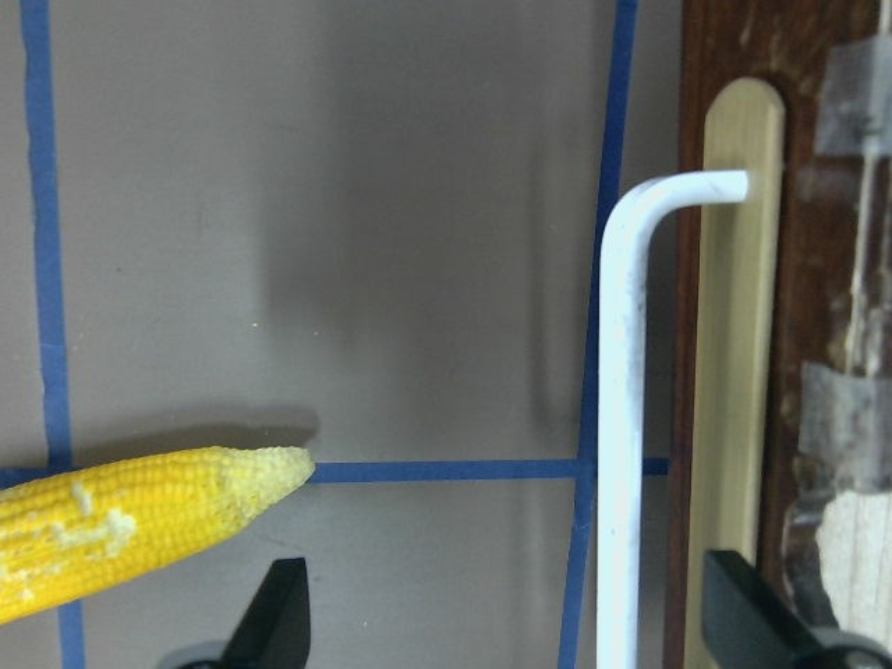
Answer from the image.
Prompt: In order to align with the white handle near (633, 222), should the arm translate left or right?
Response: Right

